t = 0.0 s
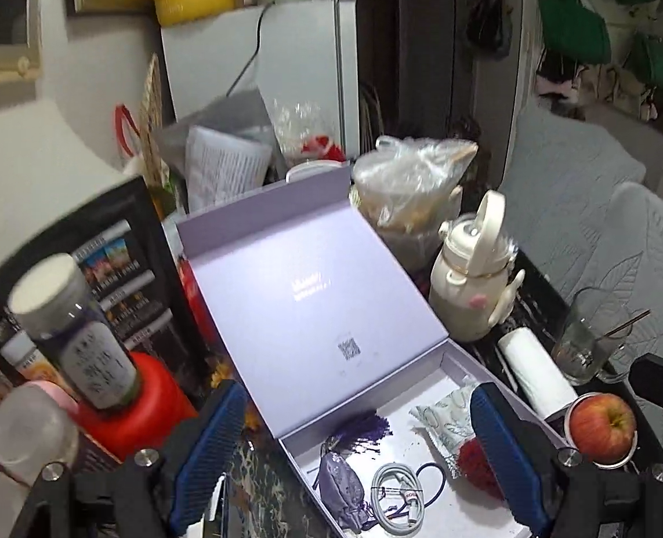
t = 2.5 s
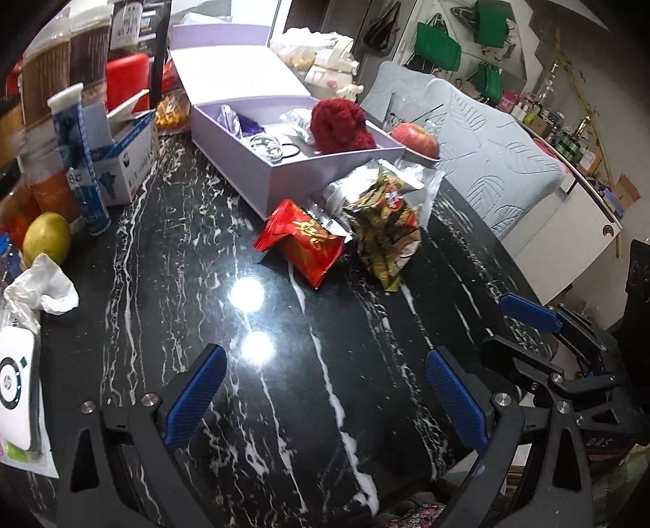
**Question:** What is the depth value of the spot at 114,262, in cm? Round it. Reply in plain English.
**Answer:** The depth is 16cm.

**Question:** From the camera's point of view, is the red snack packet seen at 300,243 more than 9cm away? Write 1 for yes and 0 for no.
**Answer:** 1

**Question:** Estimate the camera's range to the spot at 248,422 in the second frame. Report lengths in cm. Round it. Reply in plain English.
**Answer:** Somewhere near 13cm.

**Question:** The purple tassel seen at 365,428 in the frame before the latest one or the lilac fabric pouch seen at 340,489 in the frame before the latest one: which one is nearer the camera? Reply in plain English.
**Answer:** The lilac fabric pouch.

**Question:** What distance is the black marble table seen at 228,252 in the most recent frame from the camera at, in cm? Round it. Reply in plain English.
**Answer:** About 20cm from the camera.

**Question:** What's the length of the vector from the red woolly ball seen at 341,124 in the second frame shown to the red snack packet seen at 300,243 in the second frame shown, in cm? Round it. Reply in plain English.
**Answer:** It comes to 19cm.

